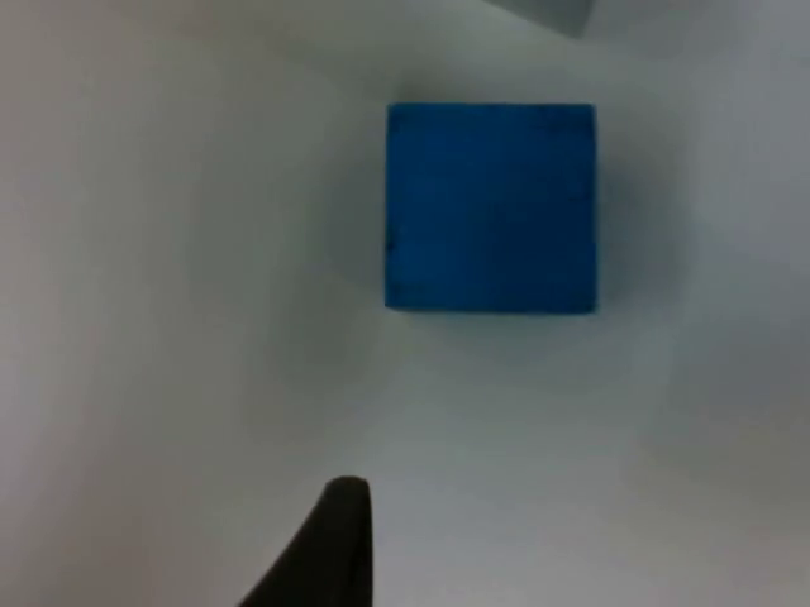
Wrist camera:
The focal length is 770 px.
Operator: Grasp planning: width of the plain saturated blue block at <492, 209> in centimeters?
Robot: about 4.8 centimeters
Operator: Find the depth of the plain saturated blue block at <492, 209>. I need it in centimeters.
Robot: about 18.0 centimeters
